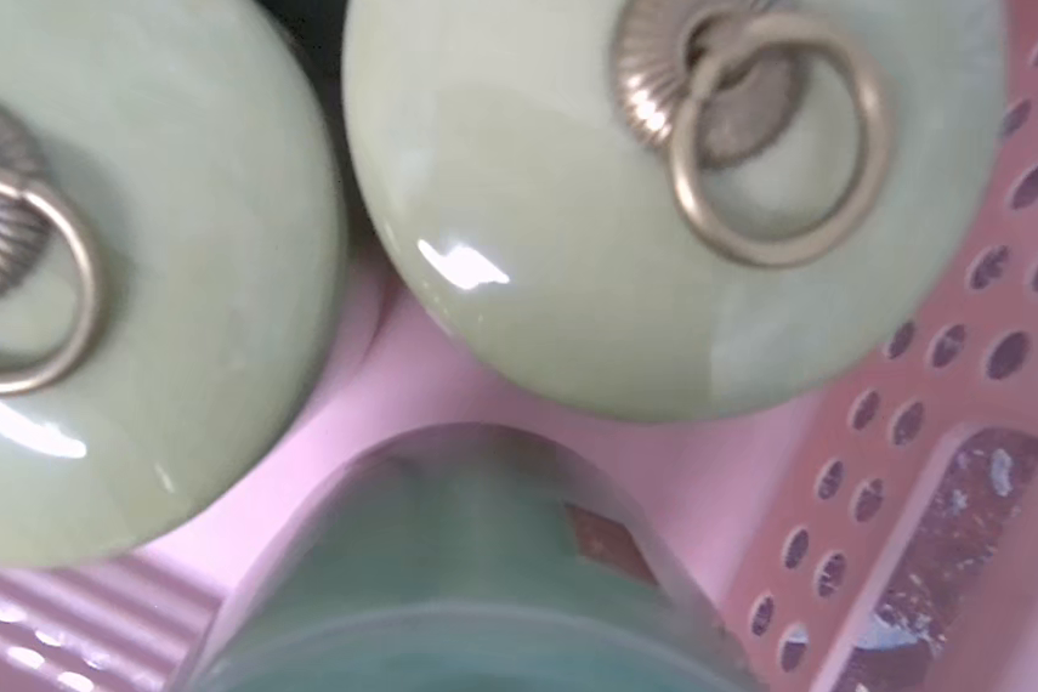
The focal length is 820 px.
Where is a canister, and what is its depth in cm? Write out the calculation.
Pixel: (676, 49)
Edge pixels: (344, 63), (1002, 63)
Size in the image = 1002 - 344 = 658 px
Actual size ≈ 7.7 cm
Distance from the camera = focal length · actual size / size in the image = 820 · 7.7 / 658 = 9.6 cm
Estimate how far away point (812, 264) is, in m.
0.093
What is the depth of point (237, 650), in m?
0.072
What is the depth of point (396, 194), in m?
0.100
